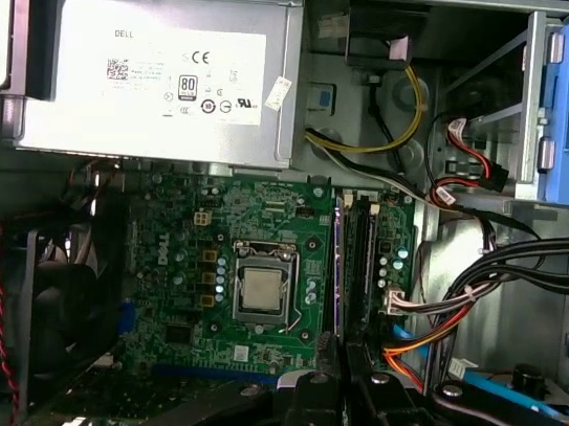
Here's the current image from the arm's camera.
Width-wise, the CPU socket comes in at 4.6 cm.
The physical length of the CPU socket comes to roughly 6.5 cm.
